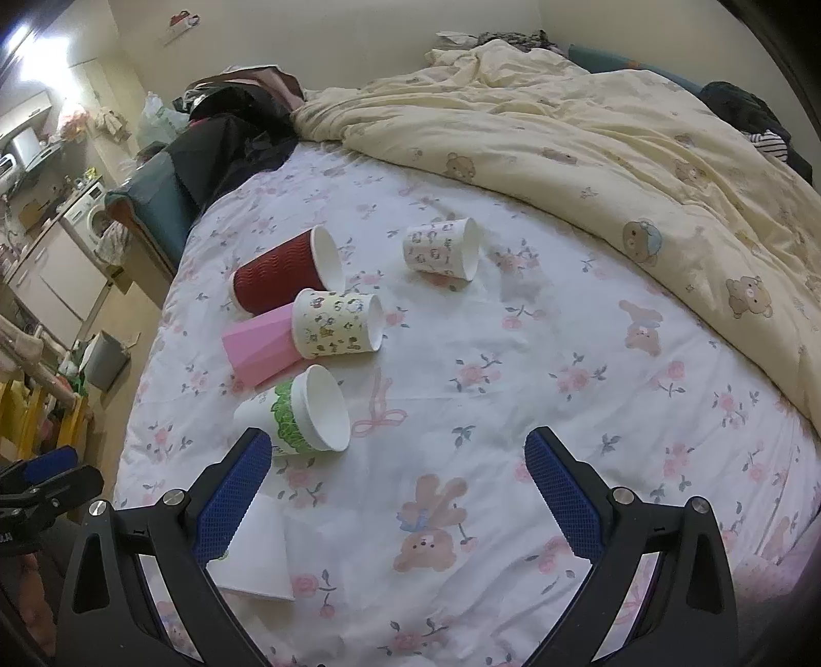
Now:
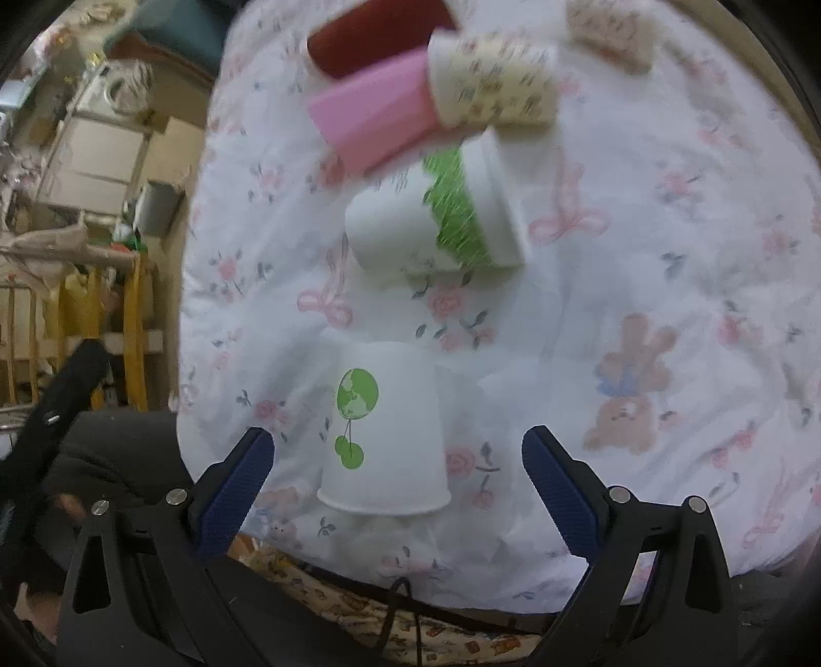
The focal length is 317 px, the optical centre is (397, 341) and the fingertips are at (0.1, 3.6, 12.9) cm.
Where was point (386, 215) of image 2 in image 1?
[254, 417]
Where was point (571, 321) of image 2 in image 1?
[377, 487]
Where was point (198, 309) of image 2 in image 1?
[136, 459]
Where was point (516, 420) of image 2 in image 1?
[344, 555]
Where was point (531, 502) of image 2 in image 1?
[363, 611]
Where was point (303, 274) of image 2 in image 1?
[211, 450]
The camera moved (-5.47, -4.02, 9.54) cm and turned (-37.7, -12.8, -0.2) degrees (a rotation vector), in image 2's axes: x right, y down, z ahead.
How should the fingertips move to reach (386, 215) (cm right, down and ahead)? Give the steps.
In image 1: (254, 417)
Lens distortion: too large to triangulate
Depth ≈ 13.8 cm
Right of the camera ≈ -0.5 cm
Down from the camera ≈ -5.8 cm
From the fingertips = (right, down, depth) − fingertips = (-0.5, -5.8, 13.8) − (0.1, 3.6, 12.9) = (-0.6, -9.4, 0.9) cm
Would the fingertips close on that exact spot? no
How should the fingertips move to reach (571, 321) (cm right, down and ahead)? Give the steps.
In image 1: (377, 487)
Lens distortion: too large to triangulate
Depth ≈ 15.4 cm
Right of the camera ≈ 9.5 cm
Down from the camera ≈ -1.1 cm
From the fingertips = (right, down, depth) − fingertips = (9.5, -1.1, 15.4) − (0.1, 3.6, 12.9) = (9.4, -4.7, 2.5) cm
Would the fingertips close on that exact spot? no
